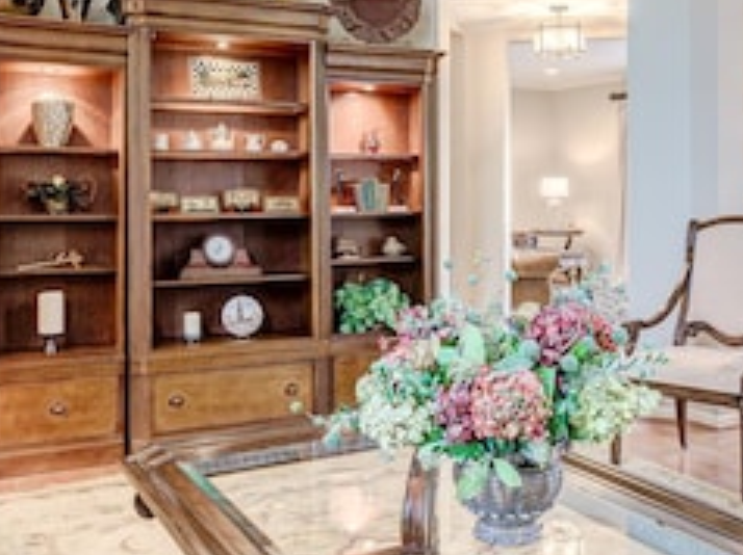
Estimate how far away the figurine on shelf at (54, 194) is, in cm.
412.5
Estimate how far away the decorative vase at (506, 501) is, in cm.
187.0
